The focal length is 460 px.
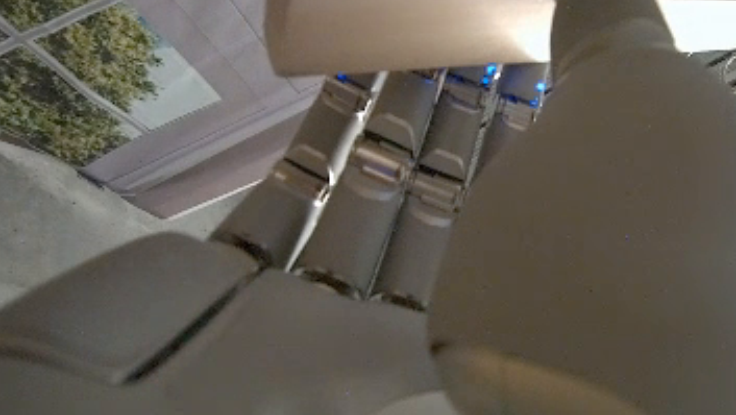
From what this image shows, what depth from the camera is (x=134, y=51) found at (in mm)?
692

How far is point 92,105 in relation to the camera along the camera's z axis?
743mm

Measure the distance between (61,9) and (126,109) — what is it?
0.161 meters

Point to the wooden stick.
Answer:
(411, 9)

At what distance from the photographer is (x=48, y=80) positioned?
696 millimetres

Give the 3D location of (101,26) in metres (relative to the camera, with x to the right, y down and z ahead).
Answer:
(-0.323, -0.212, 0.652)

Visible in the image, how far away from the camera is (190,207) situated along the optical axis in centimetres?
98.8

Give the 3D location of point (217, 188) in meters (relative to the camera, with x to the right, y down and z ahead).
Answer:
(-0.274, -0.035, 0.962)

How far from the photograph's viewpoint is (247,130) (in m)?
0.859

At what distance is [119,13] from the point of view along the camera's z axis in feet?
2.116

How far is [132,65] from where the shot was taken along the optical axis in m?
0.706

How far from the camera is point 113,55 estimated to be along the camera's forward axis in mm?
689

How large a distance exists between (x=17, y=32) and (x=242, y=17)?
0.248 m

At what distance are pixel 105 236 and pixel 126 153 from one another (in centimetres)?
19.3
